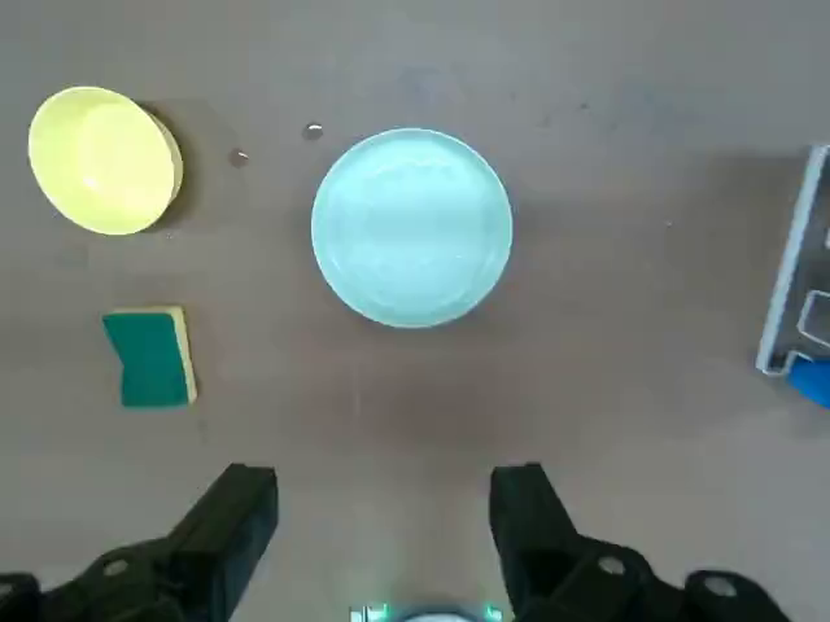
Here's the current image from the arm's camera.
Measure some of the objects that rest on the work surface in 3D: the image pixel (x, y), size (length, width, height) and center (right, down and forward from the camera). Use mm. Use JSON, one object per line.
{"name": "yellow bowl", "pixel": [104, 162], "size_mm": [113, 112, 44], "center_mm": [-265, -128, 440]}

